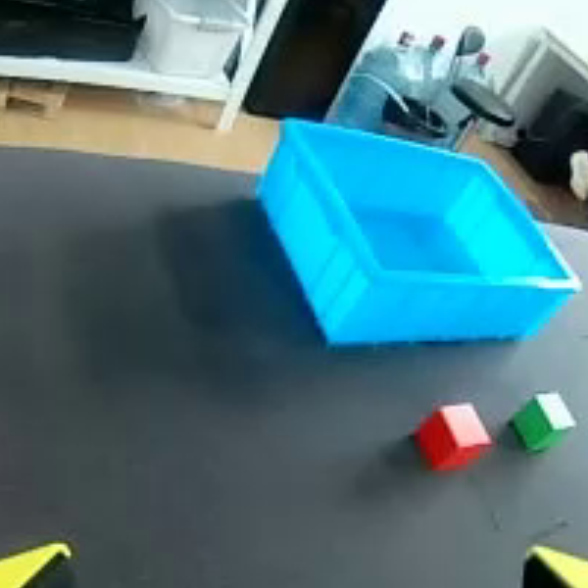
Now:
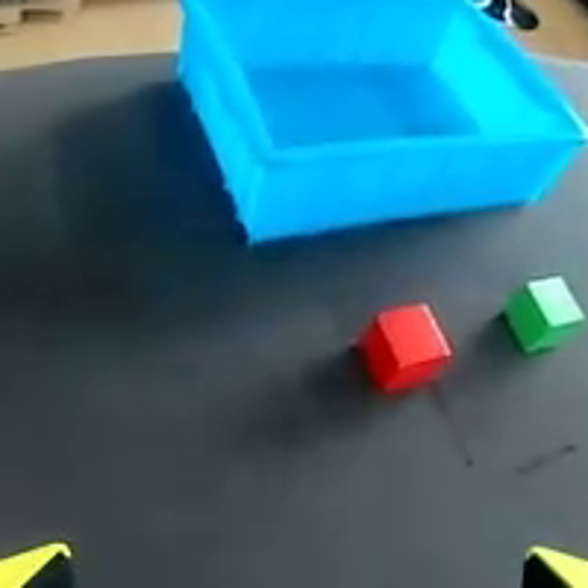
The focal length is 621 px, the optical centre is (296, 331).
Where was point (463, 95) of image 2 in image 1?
[469, 244]
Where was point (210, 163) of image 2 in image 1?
[287, 273]
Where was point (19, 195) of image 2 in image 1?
[129, 269]
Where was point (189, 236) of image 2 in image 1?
[279, 331]
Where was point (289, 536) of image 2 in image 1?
[378, 575]
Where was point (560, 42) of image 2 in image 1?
hidden
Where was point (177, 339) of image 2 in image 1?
[279, 412]
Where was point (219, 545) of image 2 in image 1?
[326, 579]
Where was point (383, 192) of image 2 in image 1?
[433, 315]
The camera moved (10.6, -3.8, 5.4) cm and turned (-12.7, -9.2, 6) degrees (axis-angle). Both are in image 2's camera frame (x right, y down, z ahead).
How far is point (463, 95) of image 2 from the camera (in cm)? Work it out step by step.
In image 1: (469, 244)
Lens distortion: too large to triangulate
Depth by eye ≈ 44.3 cm
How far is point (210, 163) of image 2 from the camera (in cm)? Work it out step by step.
In image 1: (287, 273)
Lens distortion: too large to triangulate
Depth by eye ≈ 36.1 cm
